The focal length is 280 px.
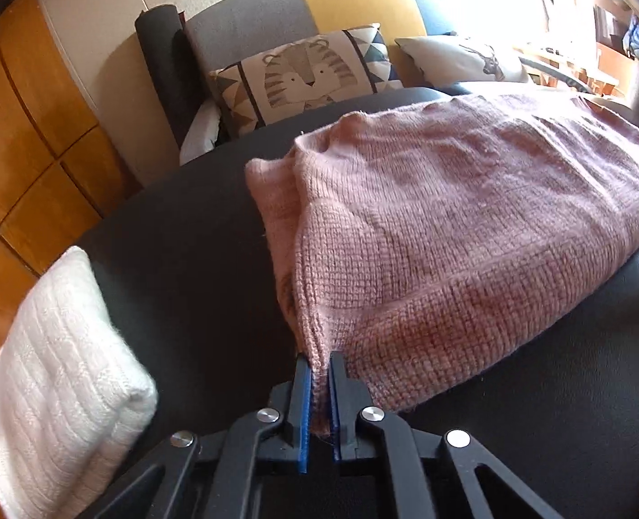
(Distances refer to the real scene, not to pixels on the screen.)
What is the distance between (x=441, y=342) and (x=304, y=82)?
755 mm

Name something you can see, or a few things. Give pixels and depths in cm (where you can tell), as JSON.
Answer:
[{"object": "pink knit sweater", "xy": [459, 224], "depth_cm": 13.1}, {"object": "dark counter", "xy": [180, 251], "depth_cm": 24.3}, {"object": "folded white knit", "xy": [62, 377]}]

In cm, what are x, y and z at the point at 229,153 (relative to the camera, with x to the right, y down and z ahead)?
(-12.4, -14.9, 35.3)

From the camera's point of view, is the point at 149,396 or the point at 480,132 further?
the point at 480,132

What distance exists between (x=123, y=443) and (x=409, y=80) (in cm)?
101.0

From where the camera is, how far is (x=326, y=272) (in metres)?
0.127

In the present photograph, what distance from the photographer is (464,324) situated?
10.2 centimetres

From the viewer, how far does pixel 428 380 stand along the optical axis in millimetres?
100

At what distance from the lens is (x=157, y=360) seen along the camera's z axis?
6.75 inches

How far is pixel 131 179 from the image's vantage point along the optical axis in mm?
1029

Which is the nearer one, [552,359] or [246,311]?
[552,359]

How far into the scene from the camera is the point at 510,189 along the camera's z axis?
13.4cm

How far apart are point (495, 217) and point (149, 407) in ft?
0.777

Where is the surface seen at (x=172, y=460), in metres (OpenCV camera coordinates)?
(-0.037, 0.049, 0.049)

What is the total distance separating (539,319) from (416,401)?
0.070 m

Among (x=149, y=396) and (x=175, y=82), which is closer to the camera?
(x=149, y=396)

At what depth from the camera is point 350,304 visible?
12.1 centimetres

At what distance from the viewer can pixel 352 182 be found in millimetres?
167
